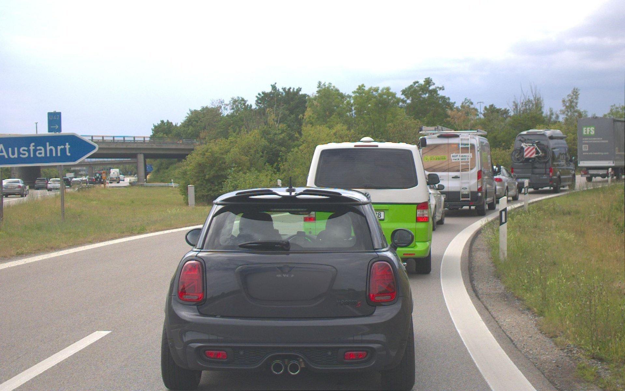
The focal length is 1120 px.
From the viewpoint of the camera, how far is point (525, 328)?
11.5m

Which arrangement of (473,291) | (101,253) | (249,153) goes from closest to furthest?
(473,291) < (101,253) < (249,153)

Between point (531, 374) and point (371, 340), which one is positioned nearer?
point (371, 340)

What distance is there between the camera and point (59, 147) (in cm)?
3445

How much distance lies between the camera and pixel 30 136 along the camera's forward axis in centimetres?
3438

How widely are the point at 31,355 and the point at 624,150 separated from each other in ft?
186

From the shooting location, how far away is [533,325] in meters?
11.7

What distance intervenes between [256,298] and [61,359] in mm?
2621

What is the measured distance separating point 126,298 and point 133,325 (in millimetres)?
2355

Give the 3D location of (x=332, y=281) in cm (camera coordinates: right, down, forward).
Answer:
(14, 58, 726)

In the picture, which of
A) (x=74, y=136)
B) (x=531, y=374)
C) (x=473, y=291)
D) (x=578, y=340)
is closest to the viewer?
(x=531, y=374)

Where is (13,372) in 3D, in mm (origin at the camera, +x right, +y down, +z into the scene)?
(-2278, 1378, 8568)

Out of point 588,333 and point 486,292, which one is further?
point 486,292

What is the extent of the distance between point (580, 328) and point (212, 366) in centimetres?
491

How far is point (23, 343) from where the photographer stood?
9.98 meters

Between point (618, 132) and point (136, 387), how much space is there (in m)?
57.6

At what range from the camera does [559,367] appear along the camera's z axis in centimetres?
924

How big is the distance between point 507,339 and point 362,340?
3.51 m

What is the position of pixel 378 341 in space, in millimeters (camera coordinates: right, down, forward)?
(441, 960, 7208)

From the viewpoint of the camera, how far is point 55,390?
7.92 meters

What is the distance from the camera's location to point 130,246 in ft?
71.3

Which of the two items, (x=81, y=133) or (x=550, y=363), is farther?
(x=81, y=133)

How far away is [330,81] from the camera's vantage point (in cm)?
7976
